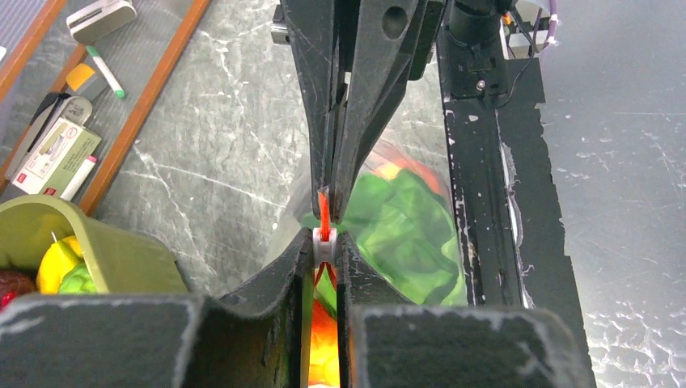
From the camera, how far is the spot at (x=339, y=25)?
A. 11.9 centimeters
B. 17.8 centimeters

A. 11.9 centimeters

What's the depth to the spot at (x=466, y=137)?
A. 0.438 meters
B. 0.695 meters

A. 0.438 meters

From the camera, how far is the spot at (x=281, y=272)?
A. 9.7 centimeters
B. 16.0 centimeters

A. 9.7 centimeters

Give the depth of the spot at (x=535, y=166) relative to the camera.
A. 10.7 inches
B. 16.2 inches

B. 16.2 inches

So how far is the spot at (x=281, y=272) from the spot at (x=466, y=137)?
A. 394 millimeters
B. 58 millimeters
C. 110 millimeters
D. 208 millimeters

A. 394 millimeters

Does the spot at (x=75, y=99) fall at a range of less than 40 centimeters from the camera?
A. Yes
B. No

B. No

